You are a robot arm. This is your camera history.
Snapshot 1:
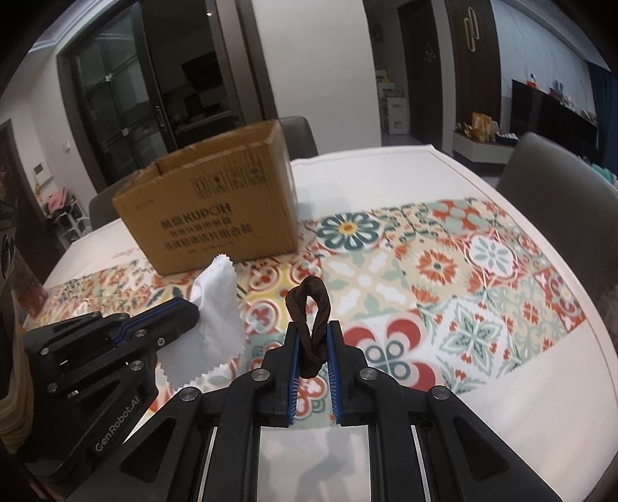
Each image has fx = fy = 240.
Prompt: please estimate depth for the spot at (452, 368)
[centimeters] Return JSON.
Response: {"value_cm": 17.1}

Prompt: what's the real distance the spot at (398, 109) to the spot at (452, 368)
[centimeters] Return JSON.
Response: {"value_cm": 364.6}

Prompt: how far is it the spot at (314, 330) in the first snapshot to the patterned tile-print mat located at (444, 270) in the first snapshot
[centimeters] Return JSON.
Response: {"value_cm": 20.9}

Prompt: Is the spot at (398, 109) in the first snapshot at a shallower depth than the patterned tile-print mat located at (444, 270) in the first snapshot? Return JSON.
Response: {"value": false}

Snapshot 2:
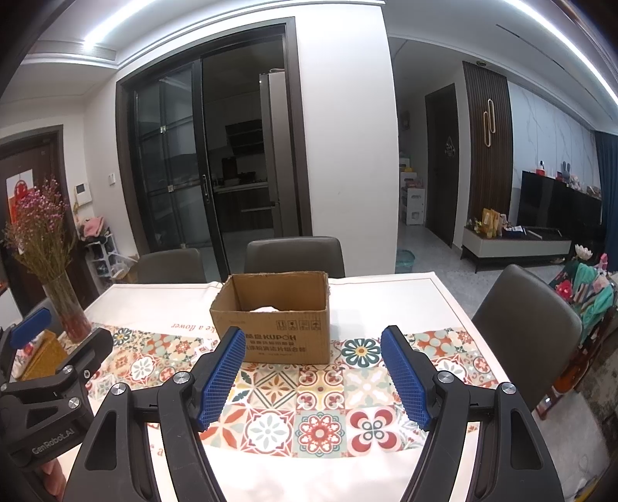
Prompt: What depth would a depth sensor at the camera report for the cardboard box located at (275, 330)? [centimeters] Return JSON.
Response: {"value_cm": 43.6}

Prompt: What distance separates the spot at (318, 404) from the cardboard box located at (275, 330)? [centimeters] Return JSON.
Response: {"value_cm": 16.4}

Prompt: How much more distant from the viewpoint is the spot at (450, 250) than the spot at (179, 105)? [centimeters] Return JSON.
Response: {"value_cm": 135.3}

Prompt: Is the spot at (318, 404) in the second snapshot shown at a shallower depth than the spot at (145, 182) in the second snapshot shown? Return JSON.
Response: {"value": true}

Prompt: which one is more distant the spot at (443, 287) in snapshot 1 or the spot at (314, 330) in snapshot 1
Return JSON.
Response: {"value": "spot at (443, 287) in snapshot 1"}

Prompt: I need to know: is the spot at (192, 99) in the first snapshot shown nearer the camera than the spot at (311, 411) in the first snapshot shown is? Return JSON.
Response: {"value": false}

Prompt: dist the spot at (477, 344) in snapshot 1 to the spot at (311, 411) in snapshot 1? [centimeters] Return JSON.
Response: {"value_cm": 16.5}

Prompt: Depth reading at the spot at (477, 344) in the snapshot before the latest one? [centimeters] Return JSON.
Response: {"value_cm": 17.9}

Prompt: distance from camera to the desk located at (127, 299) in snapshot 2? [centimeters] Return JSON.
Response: {"value_cm": 75.6}

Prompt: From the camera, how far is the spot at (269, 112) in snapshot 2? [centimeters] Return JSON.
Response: {"value_cm": 146.4}

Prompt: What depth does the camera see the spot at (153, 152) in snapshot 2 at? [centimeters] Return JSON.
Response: {"value_cm": 144.9}

